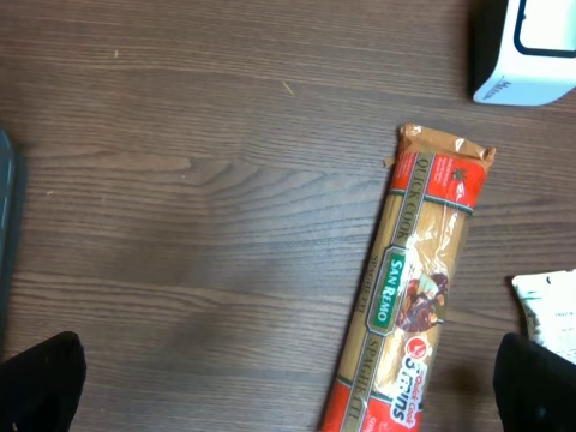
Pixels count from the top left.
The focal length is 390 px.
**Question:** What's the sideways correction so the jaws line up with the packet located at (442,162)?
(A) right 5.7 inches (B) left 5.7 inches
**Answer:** (A) right 5.7 inches

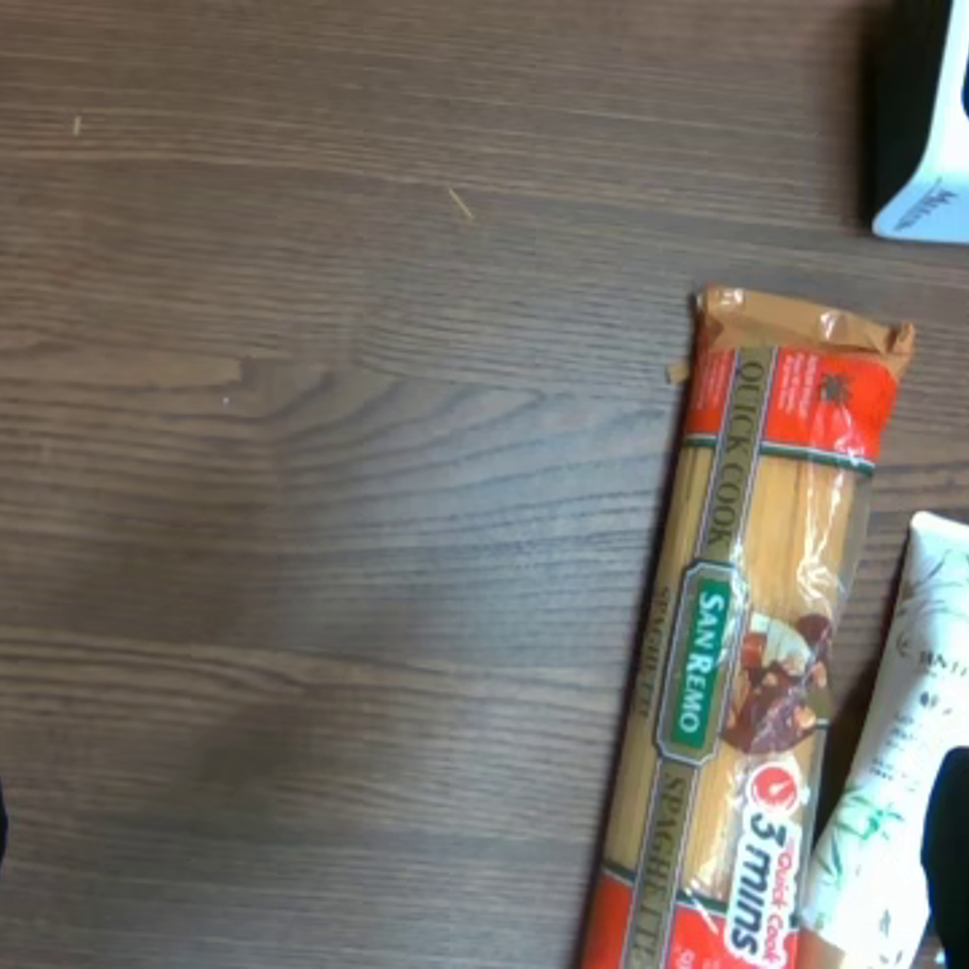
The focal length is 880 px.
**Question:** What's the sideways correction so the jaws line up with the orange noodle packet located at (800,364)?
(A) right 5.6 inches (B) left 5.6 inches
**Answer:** (A) right 5.6 inches

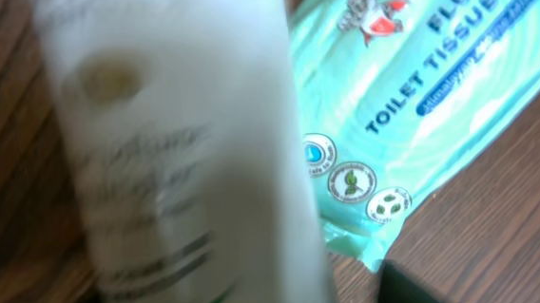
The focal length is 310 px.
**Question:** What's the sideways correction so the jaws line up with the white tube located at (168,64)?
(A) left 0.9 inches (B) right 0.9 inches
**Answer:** (A) left 0.9 inches

